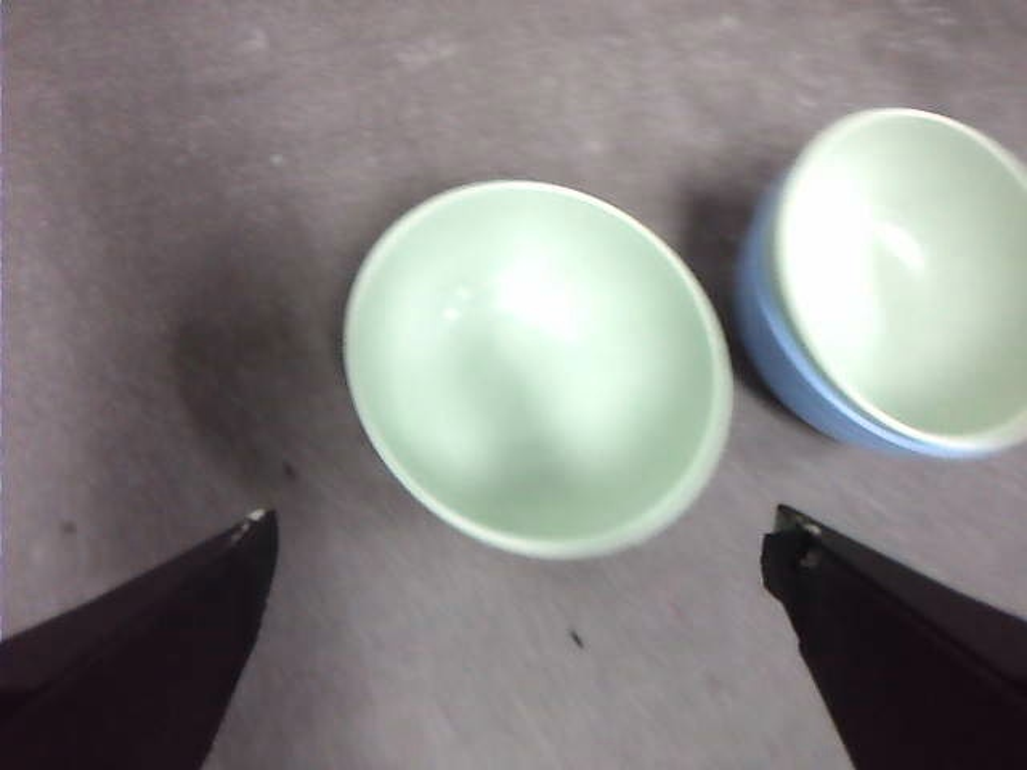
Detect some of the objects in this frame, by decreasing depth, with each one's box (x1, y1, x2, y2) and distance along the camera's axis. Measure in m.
light green bowl: [773, 109, 1027, 454], 0.355 m
light green bowl: [343, 181, 732, 558], 0.310 m
blue bowl: [735, 188, 988, 459], 0.293 m

